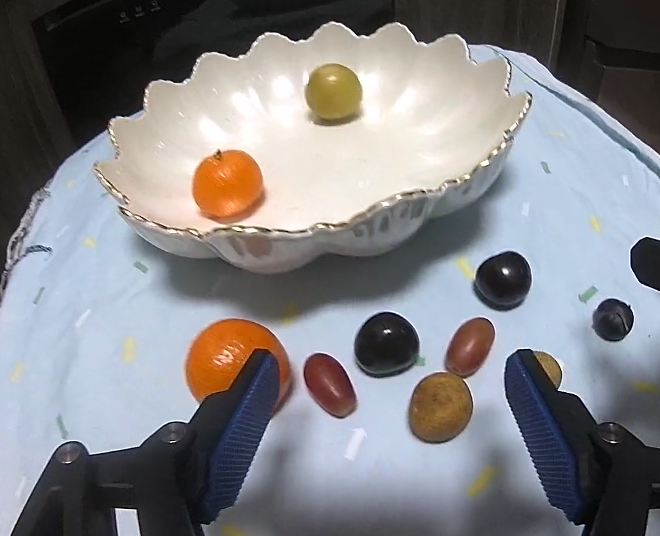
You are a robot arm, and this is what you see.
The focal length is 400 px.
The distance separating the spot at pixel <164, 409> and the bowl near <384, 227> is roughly 13.4 centimetres.
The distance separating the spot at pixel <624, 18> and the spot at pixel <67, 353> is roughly 83.2 centimetres.
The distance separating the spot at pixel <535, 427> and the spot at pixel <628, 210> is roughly 20.7 centimetres.
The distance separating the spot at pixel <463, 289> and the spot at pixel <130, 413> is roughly 18.2 centimetres.
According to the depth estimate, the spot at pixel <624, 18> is 42.5 centimetres from the camera.
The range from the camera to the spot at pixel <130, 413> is 17.1 centimetres.
